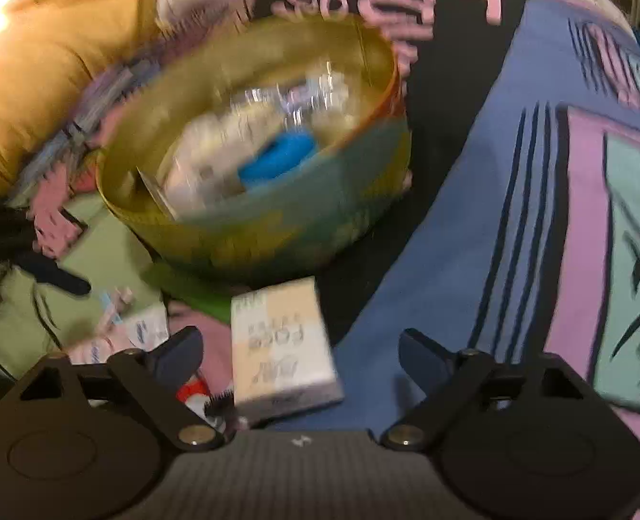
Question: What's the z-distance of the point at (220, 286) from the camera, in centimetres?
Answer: 25.4 cm.

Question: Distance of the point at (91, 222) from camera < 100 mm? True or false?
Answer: False.

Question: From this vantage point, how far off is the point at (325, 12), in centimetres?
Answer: 46.4 cm.

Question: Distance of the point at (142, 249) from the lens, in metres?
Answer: 0.299 m.

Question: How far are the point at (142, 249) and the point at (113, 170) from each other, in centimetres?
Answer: 7.9 cm.

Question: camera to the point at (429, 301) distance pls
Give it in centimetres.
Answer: 20.9 cm.

